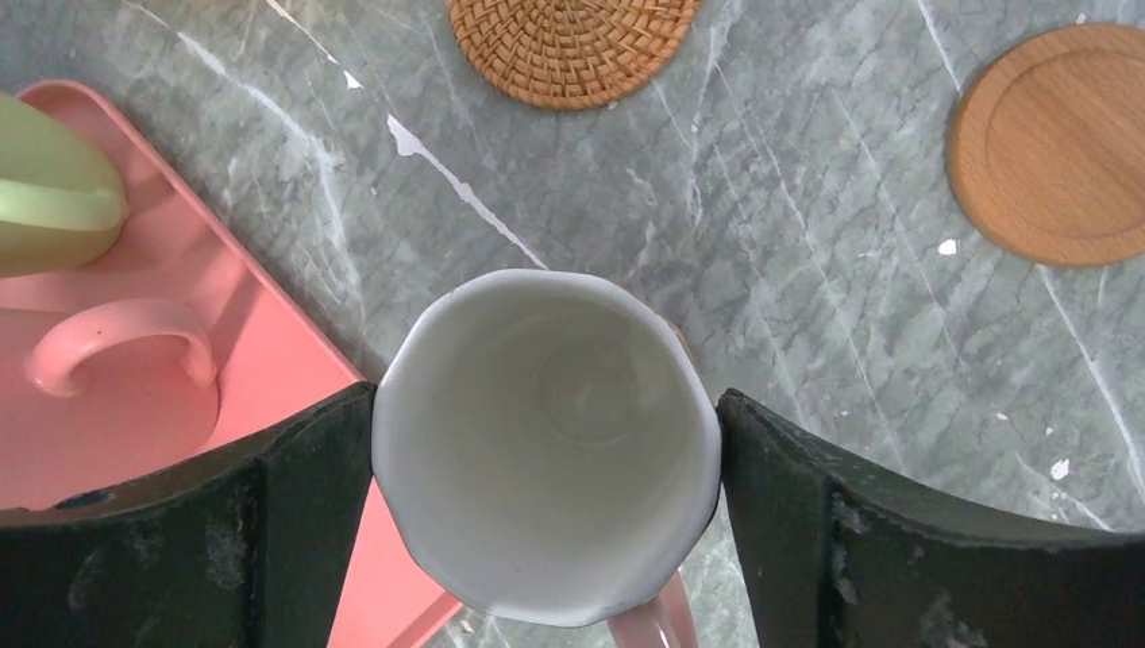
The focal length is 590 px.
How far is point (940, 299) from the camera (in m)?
0.227
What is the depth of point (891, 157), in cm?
22.8
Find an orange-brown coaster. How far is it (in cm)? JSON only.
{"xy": [1047, 134], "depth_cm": 21.5}
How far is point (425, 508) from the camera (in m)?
0.132
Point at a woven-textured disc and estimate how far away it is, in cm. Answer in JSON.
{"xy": [566, 53], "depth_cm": 24.0}
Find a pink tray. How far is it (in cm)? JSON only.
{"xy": [177, 257], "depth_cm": 26.6}
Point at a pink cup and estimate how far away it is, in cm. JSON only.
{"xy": [108, 392], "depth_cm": 19.8}
